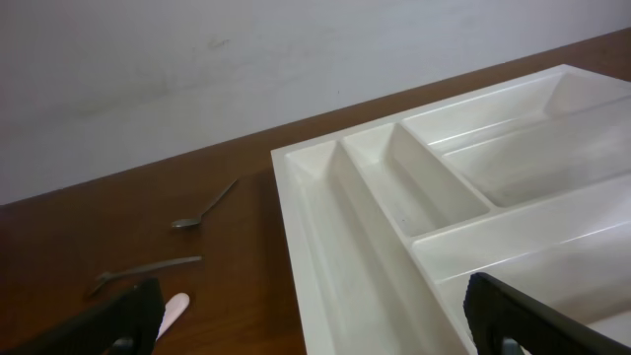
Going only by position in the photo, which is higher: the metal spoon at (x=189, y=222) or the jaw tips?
the metal spoon at (x=189, y=222)

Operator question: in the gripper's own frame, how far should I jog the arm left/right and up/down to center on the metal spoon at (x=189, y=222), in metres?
0.168 left and 0.165 down

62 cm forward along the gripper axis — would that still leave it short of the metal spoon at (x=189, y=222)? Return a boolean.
false

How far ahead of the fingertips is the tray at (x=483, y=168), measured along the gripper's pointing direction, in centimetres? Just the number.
26.8

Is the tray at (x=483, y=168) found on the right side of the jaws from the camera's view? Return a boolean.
true

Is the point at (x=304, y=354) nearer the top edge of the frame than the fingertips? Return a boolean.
false

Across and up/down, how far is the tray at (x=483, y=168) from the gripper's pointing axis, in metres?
0.193 right and 0.080 down

